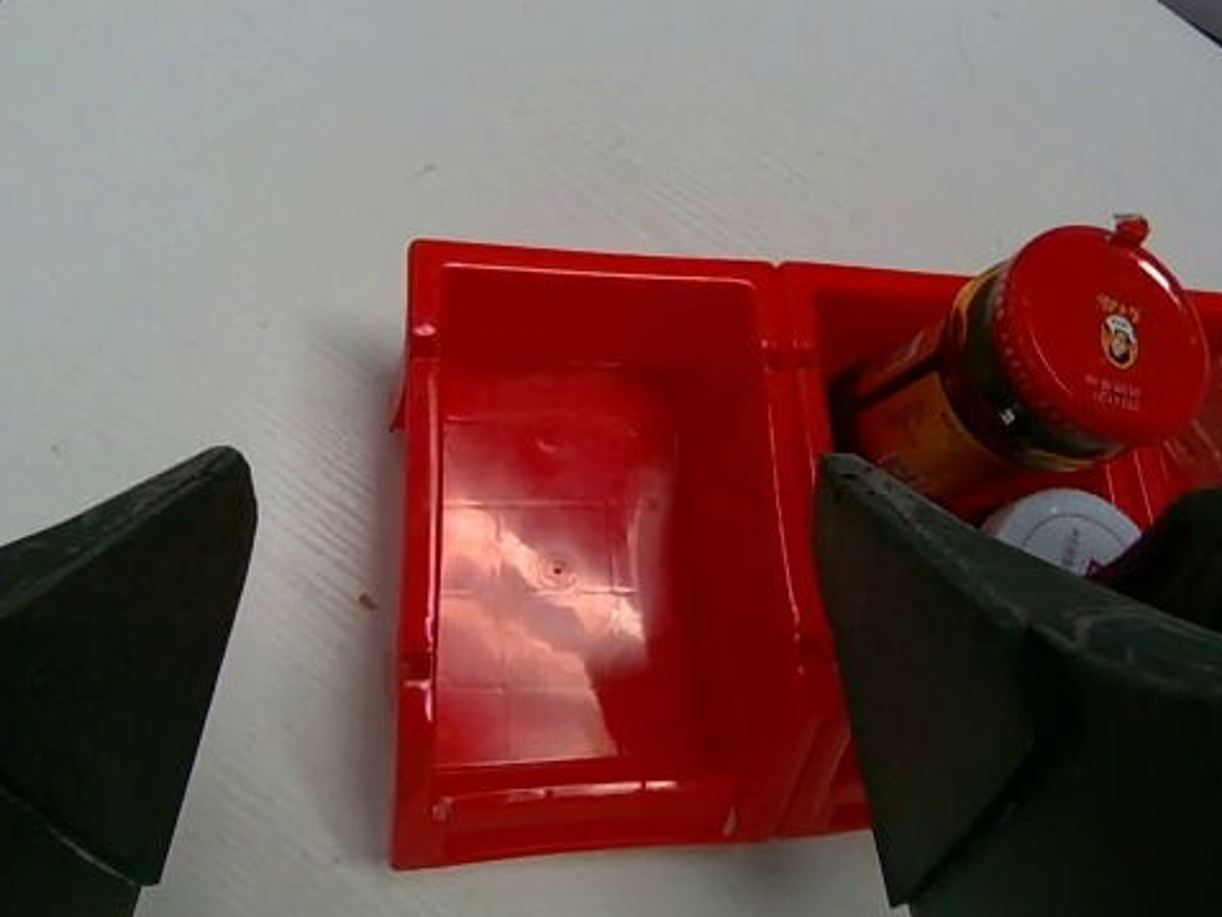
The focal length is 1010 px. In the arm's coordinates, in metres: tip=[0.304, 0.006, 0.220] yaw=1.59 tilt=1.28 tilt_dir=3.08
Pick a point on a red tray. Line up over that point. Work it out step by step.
Red tray: at (616, 657)
Going straight down, the gripper lands at: (409, 604)
Offset right in the image: about 0.082 m
Offset up in the image: about -0.004 m
Image right, in the arm's axes = (cos(yaw), sin(yaw)) = (cos(1.59), sin(1.59)) = (-0.019, 1.000)
Image up, in the arm's axes = (-sin(yaw), cos(yaw)) = (-1.000, -0.019)
Move = offset right * image right + offset up * image up = 0.082 * (-0.019, 1.000) + (-0.004) * (-1.000, -0.019) = (0.002, 0.082) m
Target = tip + move = (0.304, 0.006) + (0.002, 0.082) = (0.306, 0.088) m
Distance to move = sqrt(0.002^2 + 0.082^2) = 0.082 m
Lined up before the move (within 0.02 m)? 0.082 >= 0.02, so no
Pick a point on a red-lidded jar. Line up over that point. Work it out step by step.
Red-lidded jar: at (1064, 357)
Going straight down, the gripper lands at: (409, 604)
Offset right in the image: about 0.162 m
Offset up in the image: about 0.063 m
Image right, in the arm's axes = (cos(yaw), sin(yaw)) = (cos(1.59), sin(1.59)) = (-0.019, 1.000)
Image up, in the arm's axes = (-sin(yaw), cos(yaw)) = (-1.000, -0.019)
Move = offset right * image right + offset up * image up = 0.162 * (-0.019, 1.000) + 0.063 * (-1.000, -0.019) = (-0.066, 0.161) m
Target = tip + move = (0.304, 0.006) + (-0.066, 0.161) = (0.238, 0.167) m
Distance to move = sqrt((-0.066)^2 + 0.161^2) = 0.174 m
Lined up before the move (within 0.02 m)? 0.174 >= 0.02, so no
